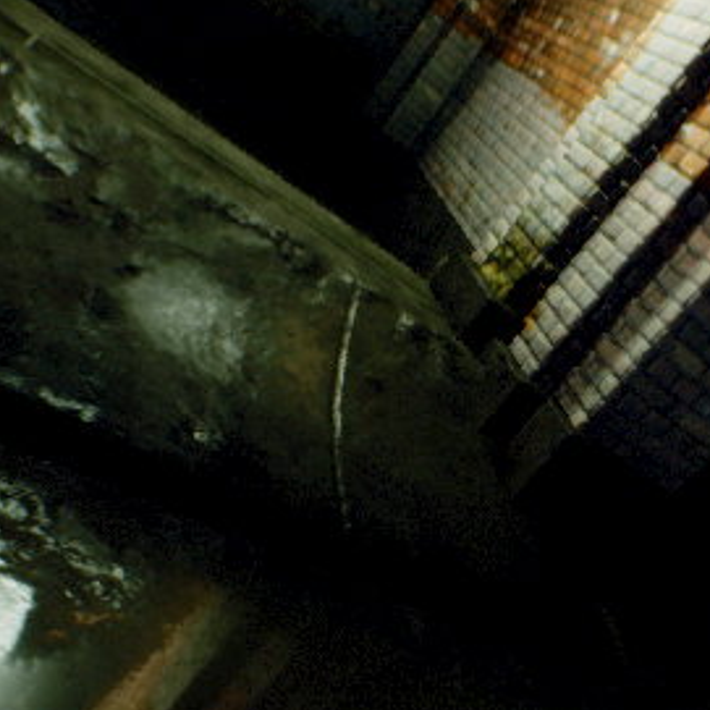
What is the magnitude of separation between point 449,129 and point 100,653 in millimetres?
6143

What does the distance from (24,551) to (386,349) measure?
1740mm

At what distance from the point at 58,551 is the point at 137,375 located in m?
0.67

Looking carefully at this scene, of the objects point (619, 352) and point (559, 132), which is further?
point (559, 132)

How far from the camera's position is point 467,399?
11.6 ft

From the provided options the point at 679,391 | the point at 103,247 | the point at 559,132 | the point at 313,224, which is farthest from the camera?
the point at 559,132

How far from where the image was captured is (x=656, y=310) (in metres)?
3.25

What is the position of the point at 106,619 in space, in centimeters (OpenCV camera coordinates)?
(-51, 57, 186)

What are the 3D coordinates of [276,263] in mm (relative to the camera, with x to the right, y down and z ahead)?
(-249, -306, 3265)

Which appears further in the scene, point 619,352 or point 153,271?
point 619,352

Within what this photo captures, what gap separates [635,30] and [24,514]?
473 centimetres

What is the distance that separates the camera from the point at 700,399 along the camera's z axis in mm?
3310

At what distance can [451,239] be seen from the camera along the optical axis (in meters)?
5.86

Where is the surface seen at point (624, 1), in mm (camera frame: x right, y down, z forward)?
(1786, -2262, 5636)

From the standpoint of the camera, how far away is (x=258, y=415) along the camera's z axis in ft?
8.95

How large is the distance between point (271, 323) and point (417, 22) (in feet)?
18.2

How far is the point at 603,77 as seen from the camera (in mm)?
5350

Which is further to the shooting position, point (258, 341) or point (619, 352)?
point (619, 352)

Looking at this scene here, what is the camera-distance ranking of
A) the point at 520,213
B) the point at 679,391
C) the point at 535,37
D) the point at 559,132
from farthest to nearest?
the point at 535,37, the point at 559,132, the point at 520,213, the point at 679,391

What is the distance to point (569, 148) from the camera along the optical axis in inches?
167

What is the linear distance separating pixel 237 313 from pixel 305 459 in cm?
61

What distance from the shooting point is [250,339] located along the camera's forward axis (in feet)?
9.82

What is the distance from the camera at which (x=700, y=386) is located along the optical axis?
3280 mm
